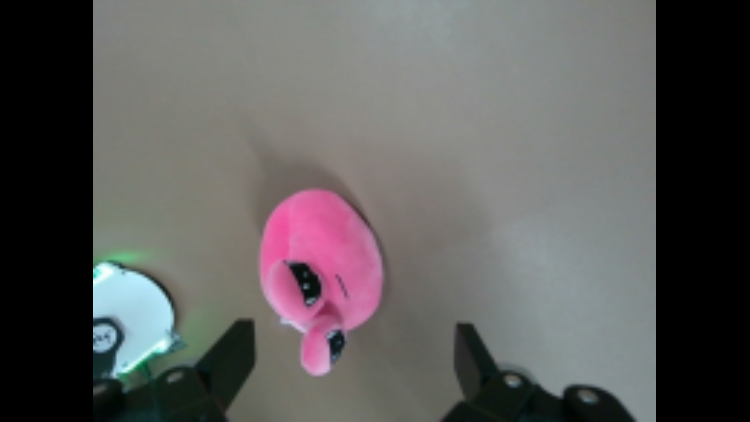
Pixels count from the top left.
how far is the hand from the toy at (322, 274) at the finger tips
203 mm
